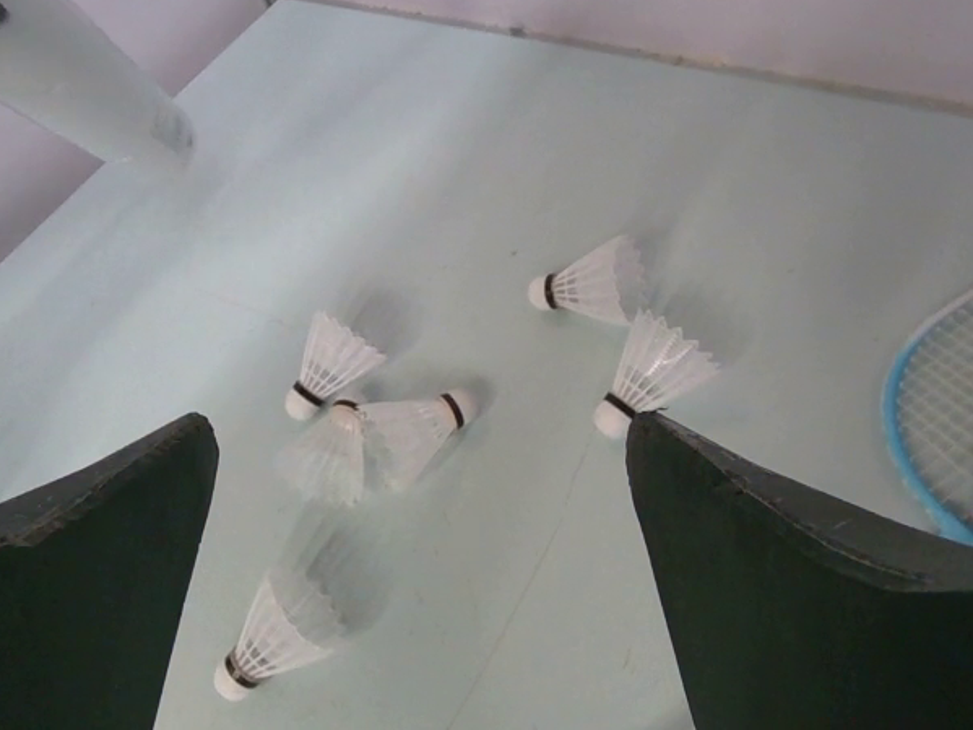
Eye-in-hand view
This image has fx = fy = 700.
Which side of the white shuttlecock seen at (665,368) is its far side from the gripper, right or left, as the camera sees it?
right
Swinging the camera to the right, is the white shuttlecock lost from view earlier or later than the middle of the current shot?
later
